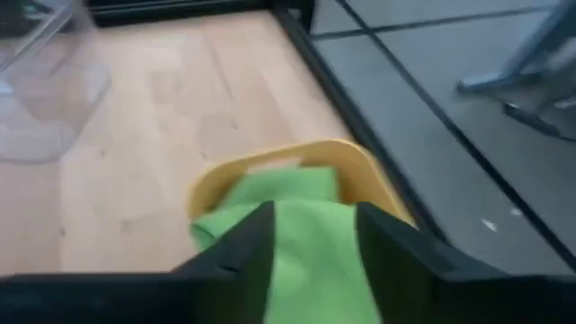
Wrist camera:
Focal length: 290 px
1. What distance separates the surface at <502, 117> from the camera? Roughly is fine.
About 158 centimetres.
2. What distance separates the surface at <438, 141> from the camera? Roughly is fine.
About 144 centimetres.
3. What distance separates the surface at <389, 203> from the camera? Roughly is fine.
About 21 centimetres.
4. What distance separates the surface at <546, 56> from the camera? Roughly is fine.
About 156 centimetres.
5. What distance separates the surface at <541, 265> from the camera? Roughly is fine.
About 115 centimetres.
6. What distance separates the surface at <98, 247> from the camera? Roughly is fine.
About 24 centimetres.
